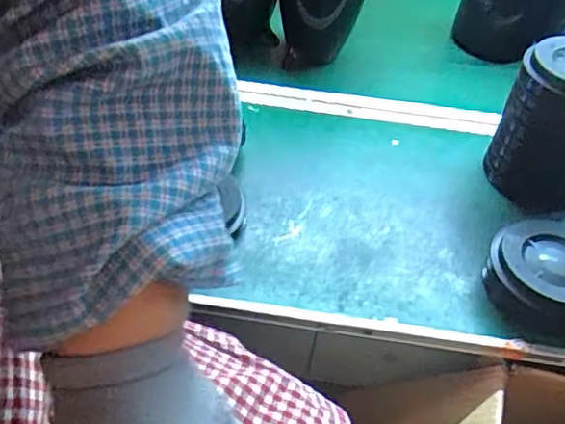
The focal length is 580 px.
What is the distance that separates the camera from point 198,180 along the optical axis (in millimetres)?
226

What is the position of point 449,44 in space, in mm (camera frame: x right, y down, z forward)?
(274, -275, 962)

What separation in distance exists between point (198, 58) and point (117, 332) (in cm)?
11.0

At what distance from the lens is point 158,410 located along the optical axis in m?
0.23

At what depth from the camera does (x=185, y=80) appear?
230 millimetres

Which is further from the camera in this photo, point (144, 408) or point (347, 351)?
point (347, 351)

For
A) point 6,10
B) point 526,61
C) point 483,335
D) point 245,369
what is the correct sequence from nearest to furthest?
point 6,10
point 245,369
point 483,335
point 526,61

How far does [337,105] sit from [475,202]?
0.747 ft

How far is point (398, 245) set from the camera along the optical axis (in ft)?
2.12

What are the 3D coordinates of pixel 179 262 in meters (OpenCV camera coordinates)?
(-0.037, 0.018, 0.207)

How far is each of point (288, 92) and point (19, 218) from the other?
625 millimetres

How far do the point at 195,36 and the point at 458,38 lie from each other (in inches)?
35.52

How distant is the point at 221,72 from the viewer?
23.6 centimetres

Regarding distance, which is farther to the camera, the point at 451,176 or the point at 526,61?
the point at 451,176

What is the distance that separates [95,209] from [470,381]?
1.661 ft

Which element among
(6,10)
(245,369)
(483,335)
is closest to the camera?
(6,10)

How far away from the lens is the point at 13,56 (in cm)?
21.0

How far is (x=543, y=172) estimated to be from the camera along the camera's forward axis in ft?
2.28

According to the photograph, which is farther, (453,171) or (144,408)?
(453,171)

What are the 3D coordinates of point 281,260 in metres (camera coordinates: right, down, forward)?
(-0.001, 0.051, 0.617)

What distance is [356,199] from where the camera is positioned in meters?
0.69

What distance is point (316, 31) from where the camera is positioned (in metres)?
0.91

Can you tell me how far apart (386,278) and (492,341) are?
118 mm
